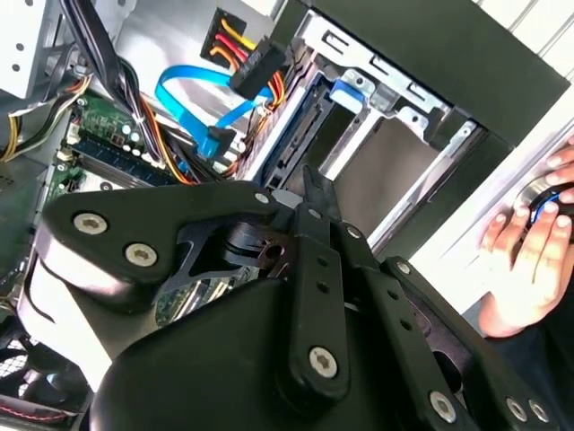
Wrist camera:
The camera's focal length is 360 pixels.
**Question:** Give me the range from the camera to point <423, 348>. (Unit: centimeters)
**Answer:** 8.2 centimeters.

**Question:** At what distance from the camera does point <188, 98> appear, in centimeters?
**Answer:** 32.8 centimeters.

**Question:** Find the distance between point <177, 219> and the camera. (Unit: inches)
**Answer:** 3.5 inches.

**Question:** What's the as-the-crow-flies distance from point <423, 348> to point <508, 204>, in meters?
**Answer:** 0.382 meters.

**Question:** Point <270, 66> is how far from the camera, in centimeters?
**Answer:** 14.3 centimeters.

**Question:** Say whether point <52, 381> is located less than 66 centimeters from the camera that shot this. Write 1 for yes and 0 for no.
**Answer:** 1

